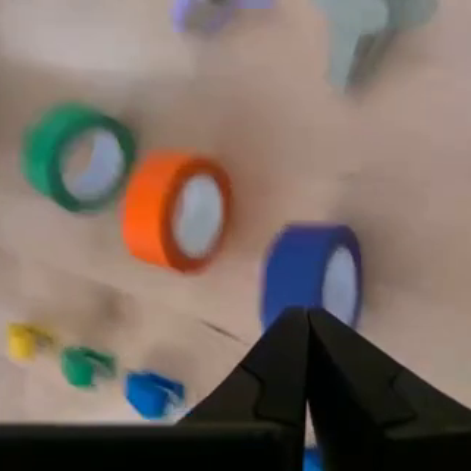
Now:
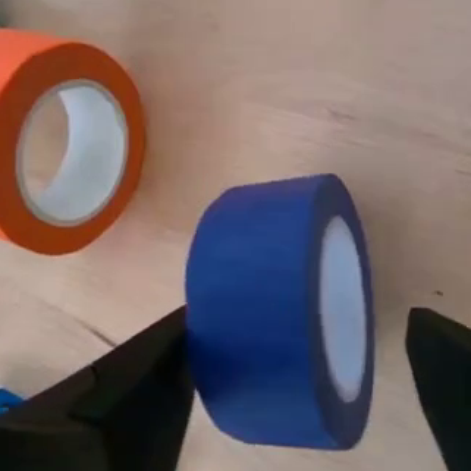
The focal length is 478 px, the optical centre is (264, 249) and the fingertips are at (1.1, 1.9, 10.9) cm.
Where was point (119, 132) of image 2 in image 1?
[218, 199]
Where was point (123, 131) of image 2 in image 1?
[220, 198]
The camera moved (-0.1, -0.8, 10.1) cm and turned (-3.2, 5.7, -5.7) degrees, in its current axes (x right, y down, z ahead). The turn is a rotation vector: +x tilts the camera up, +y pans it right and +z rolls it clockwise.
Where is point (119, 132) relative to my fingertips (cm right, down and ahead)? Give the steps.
Match in image 1: (218, 199)
Lens distortion: small
With the camera's turn undone = (218, 199) rotated by (3.2, -5.7, 5.7) degrees = (176, 164)
Disparity in x = 176 - 119 = 57 px
Pixels from centre = 176 - 264 = -88 px
Depth = (focal length * move right - pixels from centre * move ahead) / disparity = (478 * (-0.1) - (-88) * 10.1) / 57 = (-47.8 - (-888.8)) / 57 = 841 / 57 = 14.8 cm
Right of the camera = (x - centre x) * depth / focal length = (119 - 264) * 14.8 / 478 = -4.5 cm
Down from the camera = (y - centre y) * depth / focal length = (132 - 249) * 14.8 / 478 = -3.6 cm
From the fingertips = (right, down, depth) - fingertips = (-4.5, -3.6, 14.8) - (1.1, 1.9, 10.9) = (-5.6, -5.5, 3.9) cm
Between the fingers? no
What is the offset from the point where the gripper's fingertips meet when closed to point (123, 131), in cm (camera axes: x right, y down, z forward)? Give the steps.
Match in image 1: (220, 198)
Lens distortion: small
With the camera's turn undone = (220, 198) rotated by (3.2, -5.7, 5.7) degrees = (178, 163)
Disparity in x = 178 - 123 = 55 px
Pixels from centre = 178 - 264 = -86 px
Depth = (focal length * move right - pixels from centre * move ahead) / disparity = (478 * (-0.1) - (-86) * 10.1) / 55 = (-47.8 - (-868.6)) / 55 = 820.8 / 55 = 14.9 cm
Right of the camera = (x - centre x) * depth / focal length = (123 - 264) * 14.9 / 478 = -4.4 cm
Down from the camera = (y - centre y) * depth / focal length = (131 - 249) * 14.9 / 478 = -3.7 cm
From the fingertips = (right, down, depth) - fingertips = (-4.4, -3.7, 14.9) - (1.1, 1.9, 10.9) = (-5.5, -5.6, 4.0) cm
Between the fingers? no
